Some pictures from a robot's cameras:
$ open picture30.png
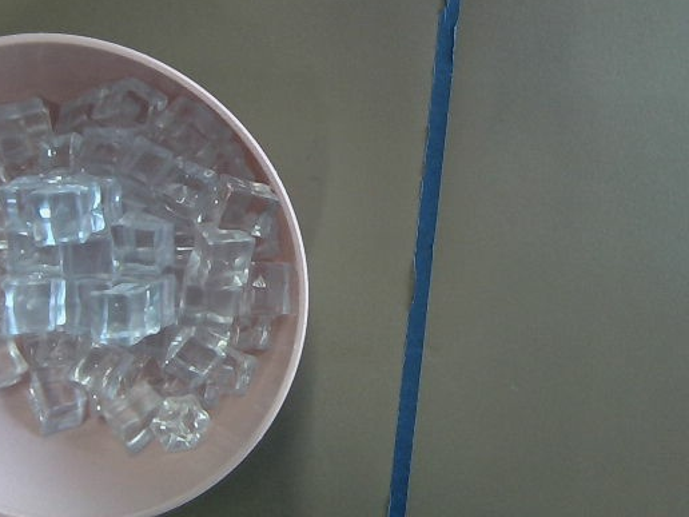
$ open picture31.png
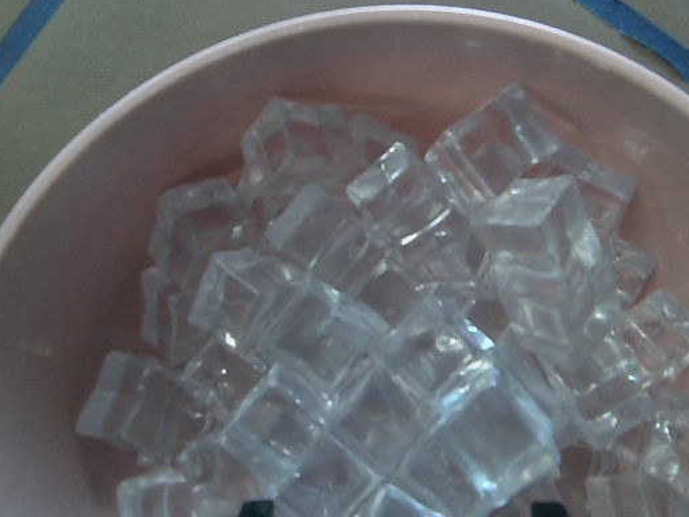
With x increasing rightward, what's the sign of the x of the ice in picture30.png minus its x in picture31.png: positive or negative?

Negative

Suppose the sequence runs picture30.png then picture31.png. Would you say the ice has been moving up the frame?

Yes

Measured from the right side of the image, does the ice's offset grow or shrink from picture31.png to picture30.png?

Grow

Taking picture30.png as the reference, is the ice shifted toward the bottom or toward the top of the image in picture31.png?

Toward the top

